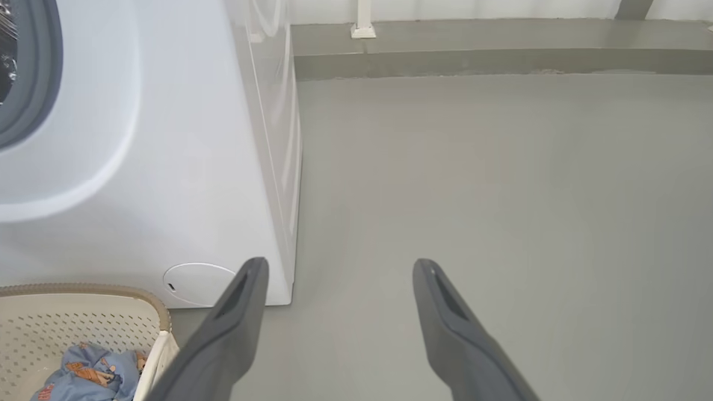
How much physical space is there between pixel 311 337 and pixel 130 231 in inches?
9.91

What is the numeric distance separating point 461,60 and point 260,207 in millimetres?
759

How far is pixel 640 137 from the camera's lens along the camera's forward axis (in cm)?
76.2

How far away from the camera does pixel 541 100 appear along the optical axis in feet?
2.812

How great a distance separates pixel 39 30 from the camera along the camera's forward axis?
9.58 inches

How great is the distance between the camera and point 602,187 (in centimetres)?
66.3

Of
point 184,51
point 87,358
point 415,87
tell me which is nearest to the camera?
point 184,51

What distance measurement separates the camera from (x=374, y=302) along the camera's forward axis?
509 millimetres

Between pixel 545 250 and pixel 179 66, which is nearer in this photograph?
pixel 179 66

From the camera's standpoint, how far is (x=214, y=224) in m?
0.368

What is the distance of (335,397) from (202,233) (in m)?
0.242

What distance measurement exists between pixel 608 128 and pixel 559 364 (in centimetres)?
54.6

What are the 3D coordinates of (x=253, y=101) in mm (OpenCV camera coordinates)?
(-84, -80, 297)

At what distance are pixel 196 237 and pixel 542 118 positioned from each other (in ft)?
2.418

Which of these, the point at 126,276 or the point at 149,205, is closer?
the point at 149,205

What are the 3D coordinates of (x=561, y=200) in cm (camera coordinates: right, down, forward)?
(33.9, 0.1, 64.1)

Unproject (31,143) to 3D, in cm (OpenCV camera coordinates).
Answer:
(-29.3, -5.2, 30.9)

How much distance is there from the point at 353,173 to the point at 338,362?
0.349m

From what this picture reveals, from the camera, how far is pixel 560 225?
23.73 inches

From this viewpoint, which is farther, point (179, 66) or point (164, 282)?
point (164, 282)

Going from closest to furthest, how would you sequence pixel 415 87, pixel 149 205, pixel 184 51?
1. pixel 184 51
2. pixel 149 205
3. pixel 415 87

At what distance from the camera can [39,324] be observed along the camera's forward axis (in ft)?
1.341

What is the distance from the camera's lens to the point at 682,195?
0.648 m
